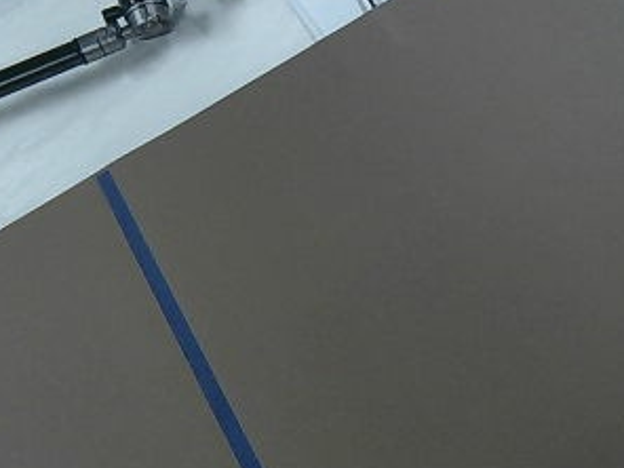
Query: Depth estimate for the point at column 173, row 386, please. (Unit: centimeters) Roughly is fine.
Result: 57
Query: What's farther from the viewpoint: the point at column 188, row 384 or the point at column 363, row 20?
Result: point at column 363, row 20
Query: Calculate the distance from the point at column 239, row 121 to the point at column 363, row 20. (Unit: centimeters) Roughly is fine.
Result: 11
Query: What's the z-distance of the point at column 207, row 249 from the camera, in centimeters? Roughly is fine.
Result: 61
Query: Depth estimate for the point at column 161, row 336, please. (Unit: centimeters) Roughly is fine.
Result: 59
